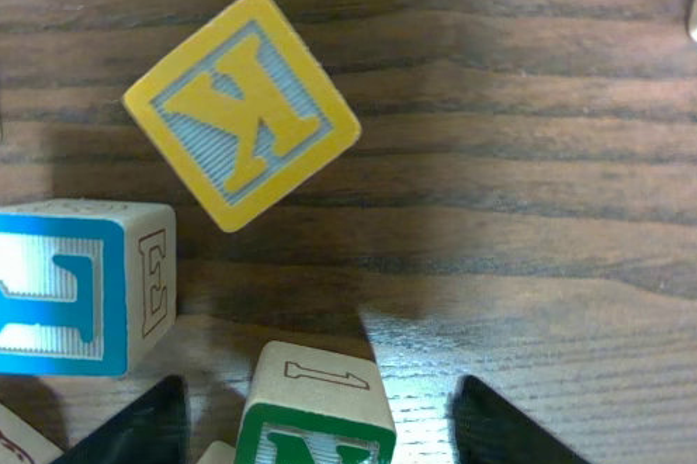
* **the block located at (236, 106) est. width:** 1 inch.
